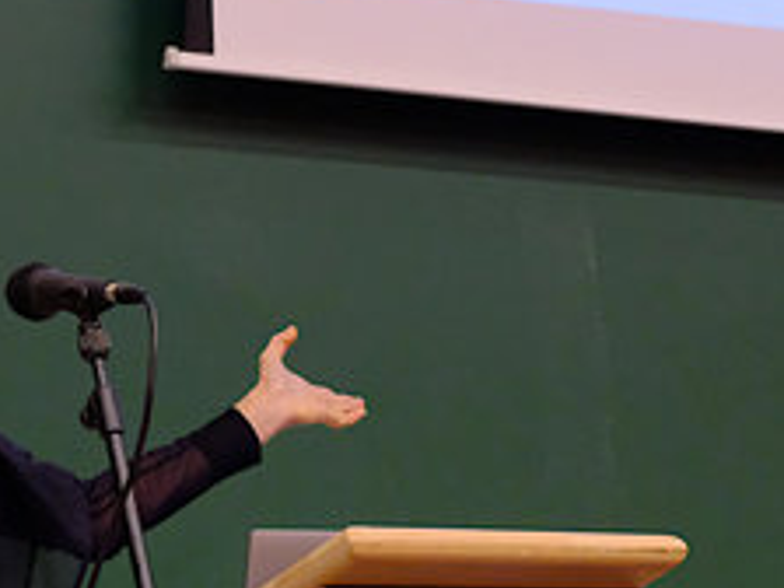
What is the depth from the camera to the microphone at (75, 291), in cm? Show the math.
Edge pixels: (4, 292), (146, 293)
True span across the line of sight ≈ 13.0 cm
Apparent span = √((146 - 4)² + (293 - 292)²) = 142 px
Focal length ≈ 2180 px
Distance = focal length × true span / apparent span = 2180 × 13.0 / 142 = 199.6 cm
